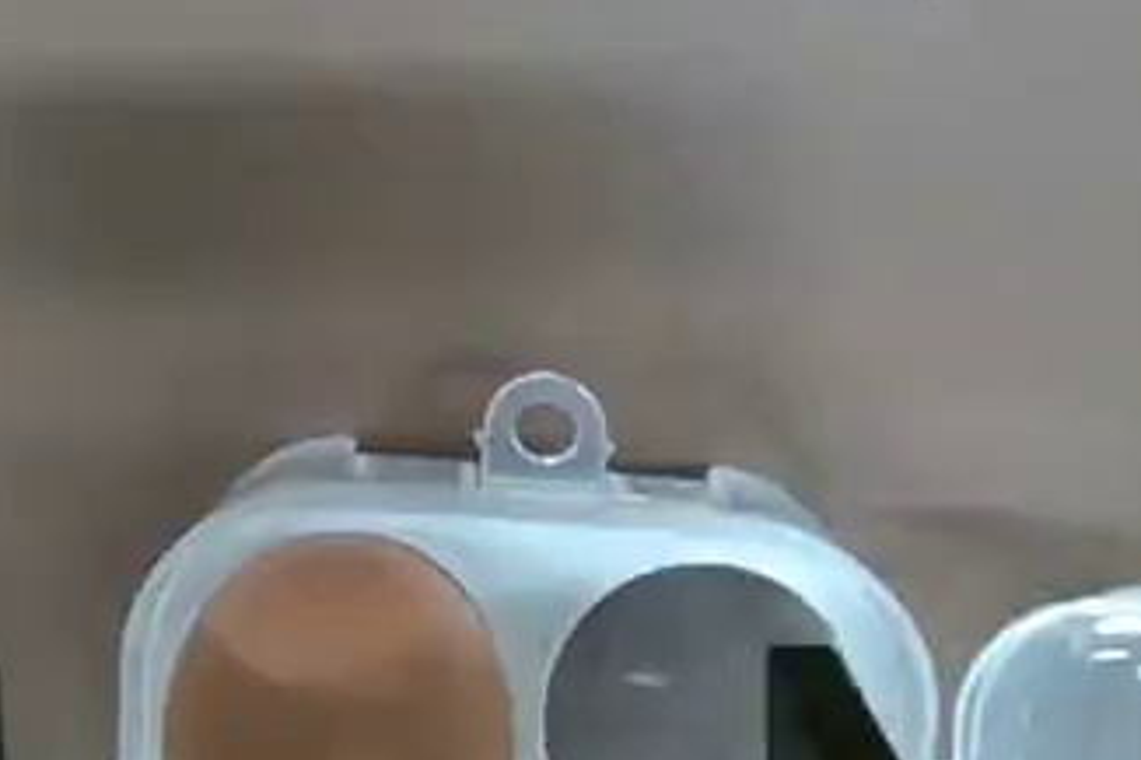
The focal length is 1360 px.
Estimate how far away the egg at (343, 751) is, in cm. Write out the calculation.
Actual span ≈ 4.1 cm
Endpoints: (162, 751), (512, 751)
Span in the image = 512 - 162 = 350 px
Depth = focal length · actual span / span in the image = 1360 · 4.1 / 350 = 15.9 cm
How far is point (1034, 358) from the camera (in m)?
0.199
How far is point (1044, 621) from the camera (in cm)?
17.0
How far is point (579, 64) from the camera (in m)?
0.198
